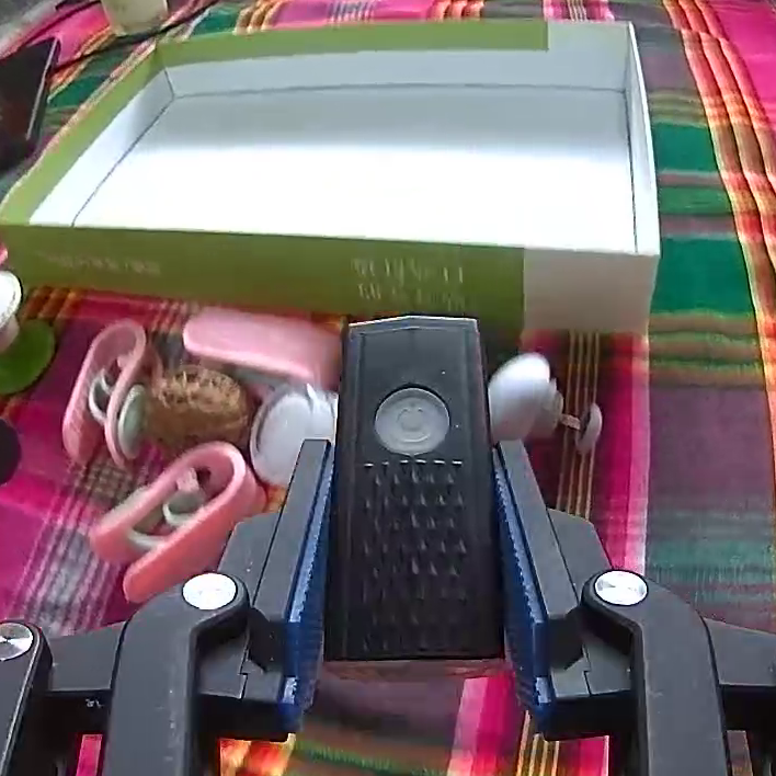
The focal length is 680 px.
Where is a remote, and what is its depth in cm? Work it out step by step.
Pixel: (411, 490)
Edges: (331, 489), (497, 493)
Size in the image = √((497 - 331)² + (493 - 489)²) = 166 px
True size ≈ 2.7 cm
Depth = focal length × true size / size in the image = 680 × 2.7 / 166 = 11.1 cm
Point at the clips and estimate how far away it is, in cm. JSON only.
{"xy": [181, 523], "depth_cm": 16.1}
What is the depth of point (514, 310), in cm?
20.0
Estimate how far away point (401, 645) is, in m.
0.09
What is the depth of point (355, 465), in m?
0.11
